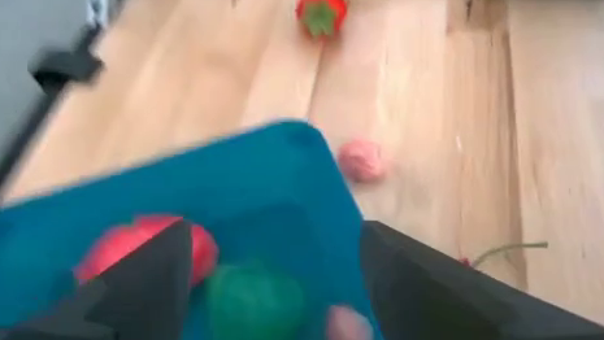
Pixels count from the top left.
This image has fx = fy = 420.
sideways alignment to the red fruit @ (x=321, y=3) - Right: 1.9 inches
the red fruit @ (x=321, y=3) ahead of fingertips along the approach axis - 9.7 inches
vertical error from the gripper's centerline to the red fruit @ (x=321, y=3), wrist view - Up: 2.2 inches
